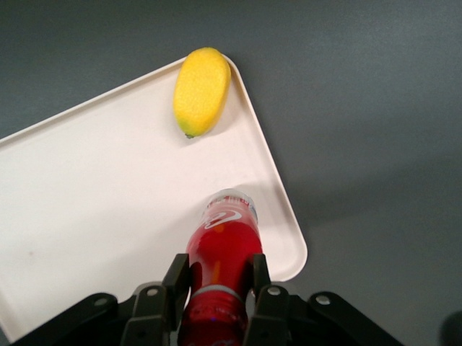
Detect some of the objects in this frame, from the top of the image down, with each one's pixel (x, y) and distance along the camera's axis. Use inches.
- yellow lemon: [201, 92], 9.6 in
- white tray: [102, 193], 12.2 in

